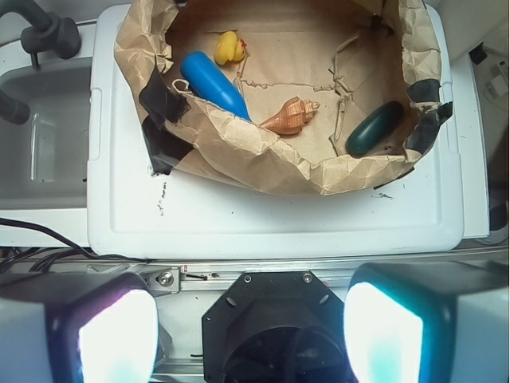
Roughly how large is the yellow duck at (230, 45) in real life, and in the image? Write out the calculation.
Real size ≈ 3.1 cm
Opposite edges: (230, 31), (230, 60)
Size in pixels = 60 - 31 = 29 px
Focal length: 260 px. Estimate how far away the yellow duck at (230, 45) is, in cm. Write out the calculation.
Depth = focal length * real size / size in pixels = 260 * 3.1 / 29 = 27.8 cm
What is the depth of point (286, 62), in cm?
28.5
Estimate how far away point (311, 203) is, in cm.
27.6
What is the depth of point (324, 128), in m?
0.280
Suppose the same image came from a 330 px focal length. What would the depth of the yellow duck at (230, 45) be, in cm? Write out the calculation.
Depth = focal length * real size / size in pixels = 330 * 3.1 / 29 = 35.3 cm
